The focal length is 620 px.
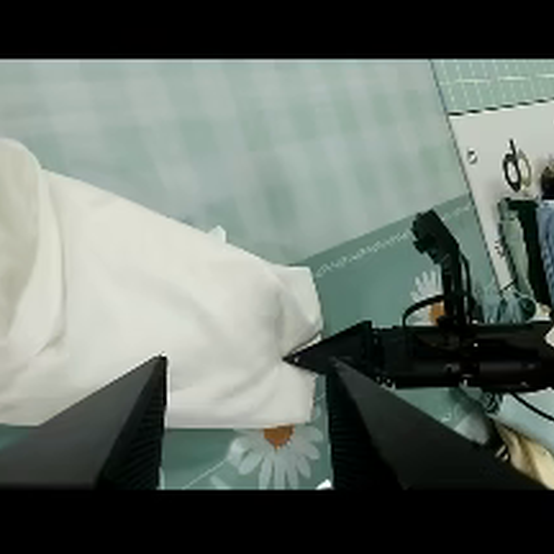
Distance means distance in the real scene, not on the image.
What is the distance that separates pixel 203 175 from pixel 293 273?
0.12 metres

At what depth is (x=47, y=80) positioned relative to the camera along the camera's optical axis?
1.499 feet

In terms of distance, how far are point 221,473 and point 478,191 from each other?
63.1 cm

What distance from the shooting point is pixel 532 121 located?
115.2 cm

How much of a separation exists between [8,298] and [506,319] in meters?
0.64

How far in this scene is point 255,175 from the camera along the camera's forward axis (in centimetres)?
59.9

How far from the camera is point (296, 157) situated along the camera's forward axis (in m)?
0.65

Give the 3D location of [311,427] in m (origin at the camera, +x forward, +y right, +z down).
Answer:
(0.586, 0.033, 0.143)

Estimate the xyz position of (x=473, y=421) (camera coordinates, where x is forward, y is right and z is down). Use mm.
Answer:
(797, 251, 186)

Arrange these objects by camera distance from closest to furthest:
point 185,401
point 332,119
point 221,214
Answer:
point 185,401 → point 221,214 → point 332,119

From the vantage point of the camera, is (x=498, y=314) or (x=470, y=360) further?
(x=498, y=314)

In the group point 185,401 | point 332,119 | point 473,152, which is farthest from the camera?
point 473,152

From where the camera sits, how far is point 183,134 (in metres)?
0.54

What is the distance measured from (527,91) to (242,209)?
0.81 metres

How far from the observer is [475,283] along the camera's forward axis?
0.88 meters

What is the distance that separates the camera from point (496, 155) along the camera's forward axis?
101.1 centimetres

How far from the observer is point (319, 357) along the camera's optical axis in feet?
1.69

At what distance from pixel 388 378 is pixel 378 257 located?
25.0cm

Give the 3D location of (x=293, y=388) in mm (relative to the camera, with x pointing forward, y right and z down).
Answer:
(518, 14, 94)

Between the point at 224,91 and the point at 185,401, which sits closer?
the point at 185,401

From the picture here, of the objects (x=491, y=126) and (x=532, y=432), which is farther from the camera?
(x=491, y=126)

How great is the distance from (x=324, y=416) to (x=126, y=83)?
354 mm

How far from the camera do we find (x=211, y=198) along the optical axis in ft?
1.81
